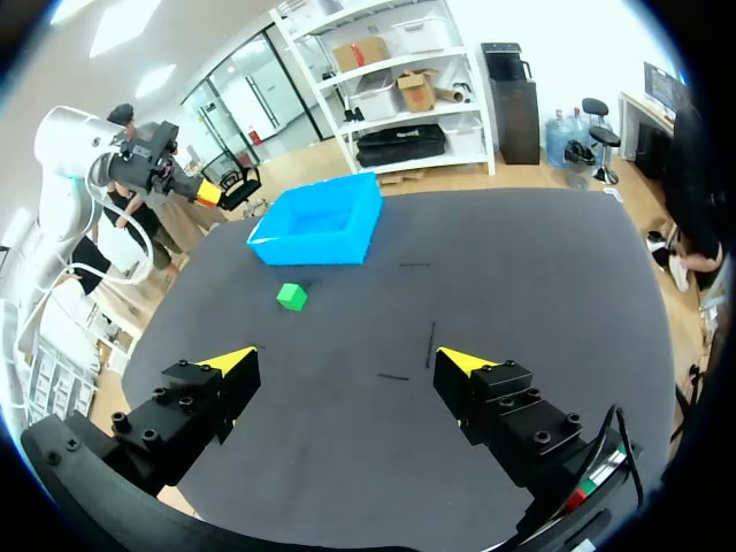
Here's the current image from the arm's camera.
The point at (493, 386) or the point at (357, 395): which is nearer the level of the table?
point at (357, 395)
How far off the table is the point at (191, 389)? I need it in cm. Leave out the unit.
21.9
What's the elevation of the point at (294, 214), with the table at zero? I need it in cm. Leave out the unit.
2.2
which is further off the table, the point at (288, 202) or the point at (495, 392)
point at (495, 392)
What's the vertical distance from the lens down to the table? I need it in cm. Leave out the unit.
26.6
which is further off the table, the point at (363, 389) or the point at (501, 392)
point at (501, 392)
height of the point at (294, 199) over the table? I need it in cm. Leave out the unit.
5.4
